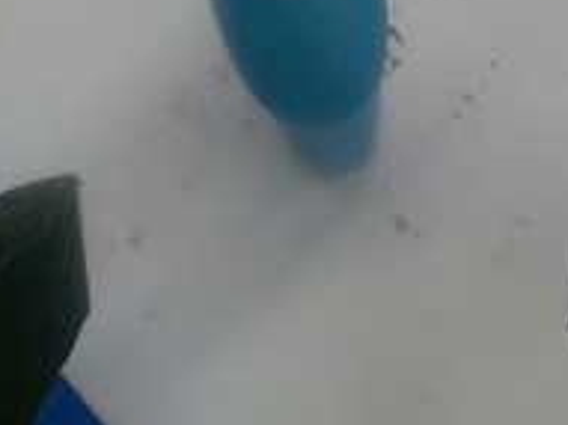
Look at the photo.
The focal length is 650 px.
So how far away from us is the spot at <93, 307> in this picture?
~35.9 centimeters
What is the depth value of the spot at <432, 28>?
~34.4 centimeters
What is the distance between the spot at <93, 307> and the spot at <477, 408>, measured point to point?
~20.9 centimeters
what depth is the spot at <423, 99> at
~34.3 centimeters
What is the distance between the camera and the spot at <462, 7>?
~34.3 centimeters
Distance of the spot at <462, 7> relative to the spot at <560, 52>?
~5.6 centimeters
